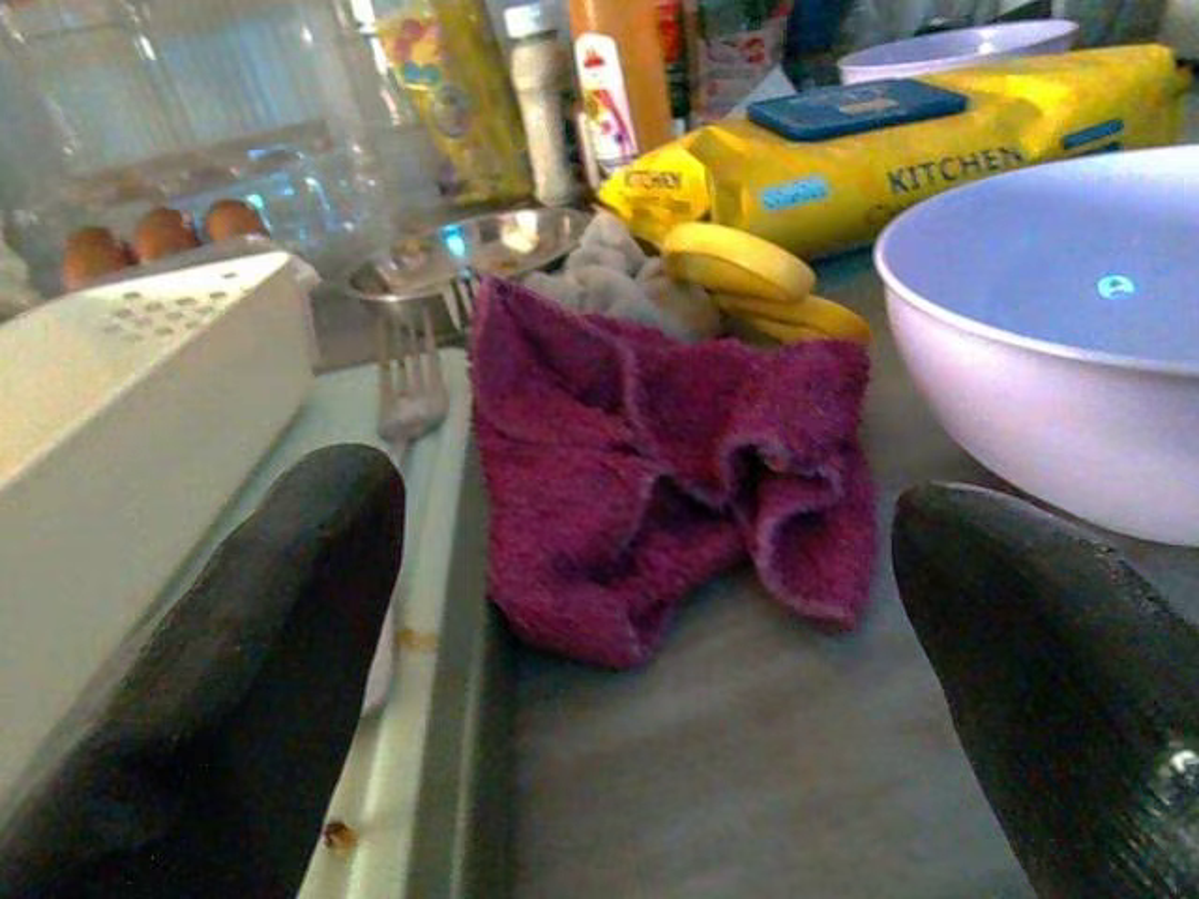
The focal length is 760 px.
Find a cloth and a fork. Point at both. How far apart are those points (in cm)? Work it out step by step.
Cloth: at (656, 452), depth ≈ 19.2 cm
Fork: at (409, 384), depth ≈ 27.1 cm
Gap in the image plane ≈ 8.6 cm
Depth gap = 27.1 − 19.2 = 7.9 cm
Total distance = √(gap in the image plane² + depth gap²) = √(8.6² + 7.9²) = 11.7 cm
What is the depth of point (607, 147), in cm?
45.6
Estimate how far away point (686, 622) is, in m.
0.177
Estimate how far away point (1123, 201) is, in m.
0.212
